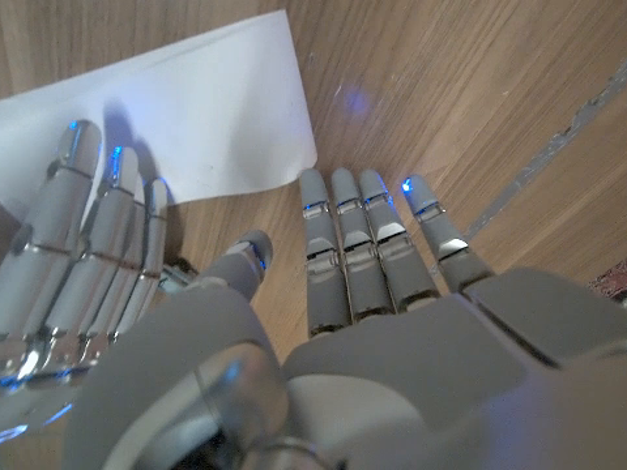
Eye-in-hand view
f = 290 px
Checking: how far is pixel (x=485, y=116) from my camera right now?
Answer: 216 mm.
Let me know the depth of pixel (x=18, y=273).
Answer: 131 mm.
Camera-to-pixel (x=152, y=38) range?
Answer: 156 mm.
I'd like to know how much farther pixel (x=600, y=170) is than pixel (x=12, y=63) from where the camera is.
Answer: 114 mm.
